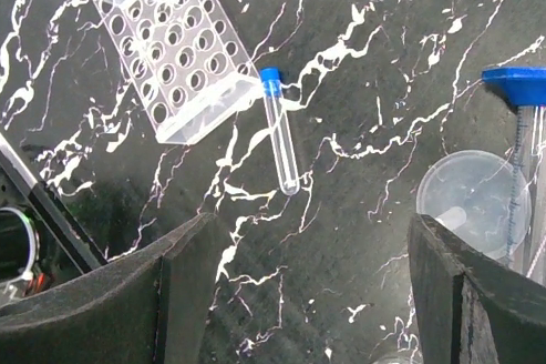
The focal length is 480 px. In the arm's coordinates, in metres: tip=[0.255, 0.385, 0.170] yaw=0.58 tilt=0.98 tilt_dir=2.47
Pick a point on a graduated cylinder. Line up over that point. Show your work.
Graduated cylinder: at (535, 140)
Where the gripper would land: (428, 204)
Offset right in the picture ≈ 0.060 m
Offset up in the picture ≈ 0.036 m
Picture right, in the arm's axes = (cos(yaw), sin(yaw)) = (cos(0.58), sin(0.58)) = (0.836, 0.548)
Picture up, in the arm's axes = (-sin(yaw), cos(yaw)) = (-0.548, 0.836)
Move = offset right × picture right + offset up × picture up = 0.060 × (0.836, 0.548) + 0.036 × (-0.548, 0.836) = (0.030, 0.063) m
Target = tip + move = (0.255, 0.385) + (0.030, 0.063) = (0.285, 0.448) m
Distance to move = √(0.030² + 0.063²) = 0.070 m
Lined up before the move (within 0.02 m)? 0.070 ≥ 0.02, so no
